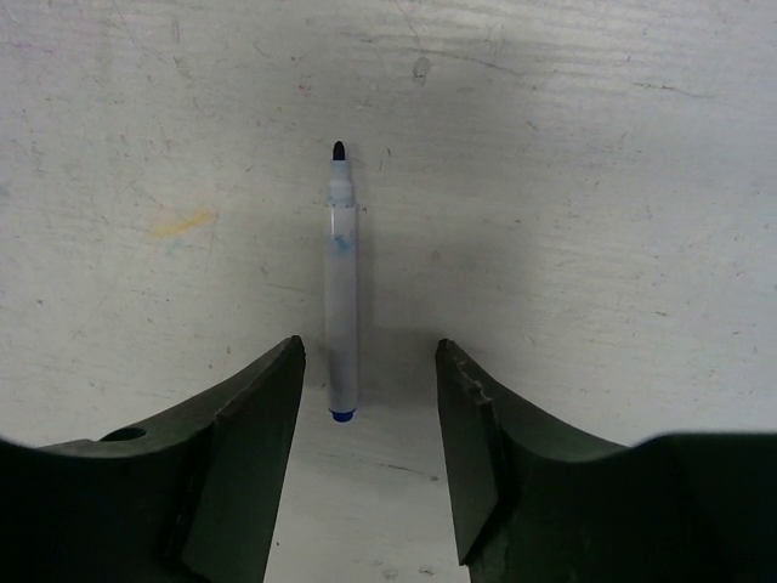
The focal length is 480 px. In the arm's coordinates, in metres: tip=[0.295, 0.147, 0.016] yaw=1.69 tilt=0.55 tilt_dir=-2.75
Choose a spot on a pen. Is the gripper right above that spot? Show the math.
Pen: pixel (341, 300)
Where the gripper would land: (371, 346)
Offset right in the image ≈ -0.008 m
Offset up in the image ≈ 0.016 m
Image right, in the arm's axes = (cos(yaw), sin(yaw)) = (cos(1.69), sin(1.69)) = (-0.119, 0.993)
Image up, in the arm's axes = (-sin(yaw), cos(yaw)) = (-0.993, -0.119)
Move = offset right × image right + offset up × image up = -0.008 × (-0.119, 0.993) + 0.016 × (-0.993, -0.119) = (-0.015, -0.010) m
New position = tip + move = (0.295, 0.147) + (-0.015, -0.010) = (0.280, 0.137) m
Length of the move = √((-0.015)² + (-0.010)²) = 0.018 m
Lined up (within 0.02 m)? 0.018 < 0.02, so yes
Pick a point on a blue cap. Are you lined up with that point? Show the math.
Blue cap: pixel (341, 418)
Where the gripper would land: (371, 346)
Offset right in the image ≈ -0.009 m
Offset up in the image ≈ -0.028 m
Image right, in the arm's axes = (cos(yaw), sin(yaw)) = (cos(1.69), sin(1.69)) = (-0.119, 0.993)
Image up, in the arm's axes = (-sin(yaw), cos(yaw)) = (-0.993, -0.119)
Move = offset right × image right + offset up × image up = -0.009 × (-0.119, 0.993) + (-0.028) × (-0.993, -0.119) = (0.029, -0.006) m
New position = tip + move = (0.295, 0.147) + (0.029, -0.006) = (0.324, 0.141) m
Length of the move = √(0.029² + (-0.006)²) = 0.030 m
Lined up (within 0.02 m)? 0.030 ≥ 0.02, so no
